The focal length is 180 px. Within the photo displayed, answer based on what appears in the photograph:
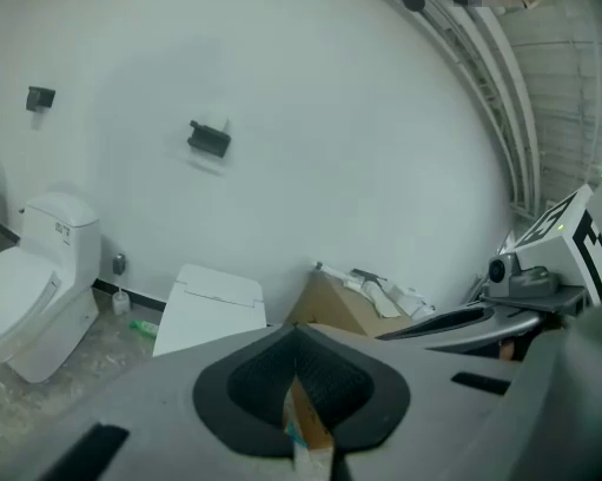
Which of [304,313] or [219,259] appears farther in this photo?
[304,313]

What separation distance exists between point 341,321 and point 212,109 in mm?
1124

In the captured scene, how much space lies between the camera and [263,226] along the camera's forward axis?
0.913m

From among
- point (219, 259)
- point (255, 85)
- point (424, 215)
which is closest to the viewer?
point (255, 85)

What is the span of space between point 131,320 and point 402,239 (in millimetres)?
1901

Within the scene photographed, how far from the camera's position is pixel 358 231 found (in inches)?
43.88

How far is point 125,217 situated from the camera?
2.155ft

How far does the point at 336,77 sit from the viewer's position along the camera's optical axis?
2.312 ft

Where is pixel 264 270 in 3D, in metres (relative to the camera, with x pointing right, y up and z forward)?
(-0.212, -0.177, 1.019)

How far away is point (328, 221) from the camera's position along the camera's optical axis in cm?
101.6

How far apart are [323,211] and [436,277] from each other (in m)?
1.694

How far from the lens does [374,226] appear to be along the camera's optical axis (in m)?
1.141

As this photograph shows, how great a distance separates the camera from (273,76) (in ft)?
2.075

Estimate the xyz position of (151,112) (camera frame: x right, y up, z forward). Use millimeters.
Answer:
(-655, 569, 530)

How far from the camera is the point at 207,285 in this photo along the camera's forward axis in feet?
2.317

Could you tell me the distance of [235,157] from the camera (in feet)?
2.418

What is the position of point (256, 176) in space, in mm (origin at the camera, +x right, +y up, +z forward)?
(-211, 307, 802)

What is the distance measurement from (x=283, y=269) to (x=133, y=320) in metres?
0.964

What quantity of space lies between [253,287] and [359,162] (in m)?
0.883

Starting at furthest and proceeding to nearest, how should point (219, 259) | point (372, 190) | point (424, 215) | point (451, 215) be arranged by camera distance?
point (451, 215), point (424, 215), point (372, 190), point (219, 259)

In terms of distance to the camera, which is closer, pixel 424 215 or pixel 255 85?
pixel 255 85

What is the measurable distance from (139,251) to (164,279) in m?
0.212

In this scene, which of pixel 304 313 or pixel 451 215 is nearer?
pixel 304 313
